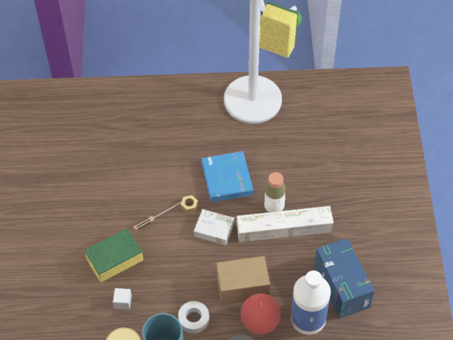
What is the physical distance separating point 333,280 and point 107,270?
452 mm

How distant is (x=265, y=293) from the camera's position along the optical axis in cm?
209.3

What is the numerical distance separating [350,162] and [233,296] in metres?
0.43

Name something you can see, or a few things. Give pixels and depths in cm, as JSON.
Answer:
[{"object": "sponge", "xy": [113, 255], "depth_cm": 212.6}, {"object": "box", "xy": [242, 279], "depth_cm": 206.8}]

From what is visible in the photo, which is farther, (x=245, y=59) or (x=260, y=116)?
(x=245, y=59)

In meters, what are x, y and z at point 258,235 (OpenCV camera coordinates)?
(0.067, 0.136, 2.172)

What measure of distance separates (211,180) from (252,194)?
0.301 ft

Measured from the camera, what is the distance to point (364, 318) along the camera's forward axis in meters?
2.09

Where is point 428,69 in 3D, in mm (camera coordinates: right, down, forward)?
(689, -344, 3568)

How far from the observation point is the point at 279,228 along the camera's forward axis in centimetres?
215.9

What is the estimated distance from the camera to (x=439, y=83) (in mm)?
3533

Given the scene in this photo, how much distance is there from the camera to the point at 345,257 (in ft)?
6.82

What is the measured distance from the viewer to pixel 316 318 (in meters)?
2.01

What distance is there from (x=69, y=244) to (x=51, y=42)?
117.4 cm

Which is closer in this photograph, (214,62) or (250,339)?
(250,339)

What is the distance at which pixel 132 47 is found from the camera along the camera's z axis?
3628 millimetres

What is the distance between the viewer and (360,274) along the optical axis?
2059mm

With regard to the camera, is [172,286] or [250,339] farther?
[172,286]
